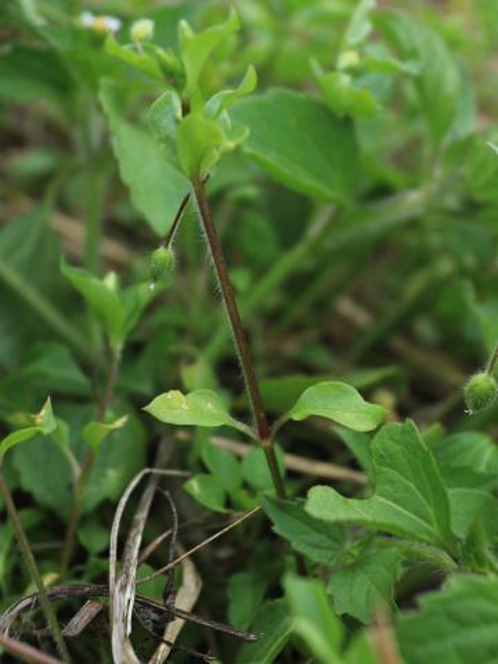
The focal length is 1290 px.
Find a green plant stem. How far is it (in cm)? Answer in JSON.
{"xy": [240, 338], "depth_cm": 18.4}
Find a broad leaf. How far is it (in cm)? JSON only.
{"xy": [143, 166], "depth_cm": 22.5}
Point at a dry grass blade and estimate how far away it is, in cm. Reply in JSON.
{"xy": [198, 547], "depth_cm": 18.9}
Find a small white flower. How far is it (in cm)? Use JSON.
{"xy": [100, 22], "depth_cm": 24.6}
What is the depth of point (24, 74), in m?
0.25
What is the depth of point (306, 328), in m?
0.29
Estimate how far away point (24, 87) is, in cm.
24.9
